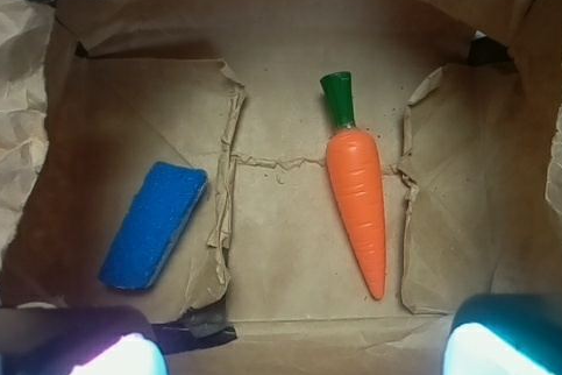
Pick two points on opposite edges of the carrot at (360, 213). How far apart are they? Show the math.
Physical size: about 12.7 cm
Edges: (337, 72), (375, 298)
Size in the image = sqrt((375 - 337)^2 + (298 - 72)^2) = 229 px
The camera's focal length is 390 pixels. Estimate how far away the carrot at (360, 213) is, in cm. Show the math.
Distance from the camera = focal length * physical size / size in the image = 390 * 12.7 / 229 = 21.6 cm
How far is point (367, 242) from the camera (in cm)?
20.8
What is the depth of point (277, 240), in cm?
22.1
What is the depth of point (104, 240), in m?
0.214
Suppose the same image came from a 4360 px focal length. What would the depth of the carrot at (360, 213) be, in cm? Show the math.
Distance from the camera = focal length * physical size / size in the image = 4360 * 12.7 / 229 = 241.8 cm
